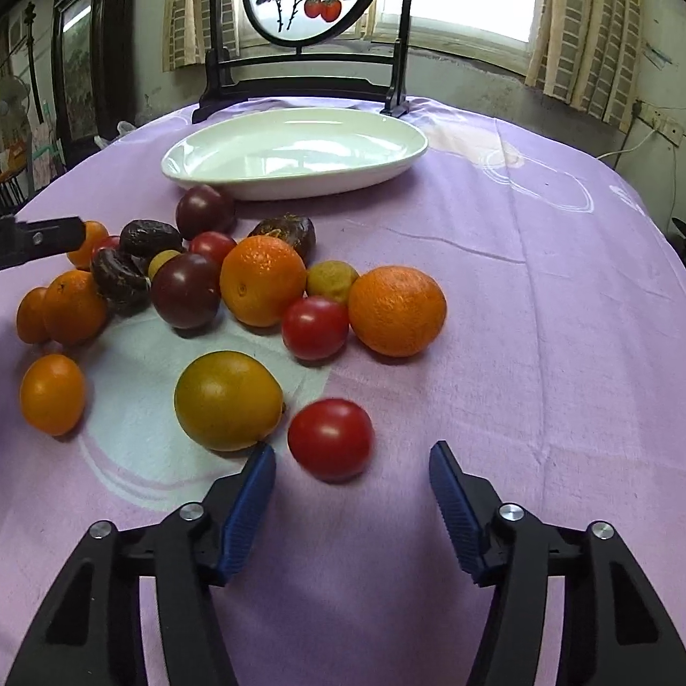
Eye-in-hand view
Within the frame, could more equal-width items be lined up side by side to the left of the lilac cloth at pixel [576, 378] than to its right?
Yes.

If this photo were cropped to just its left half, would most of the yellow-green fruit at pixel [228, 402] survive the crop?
Yes.

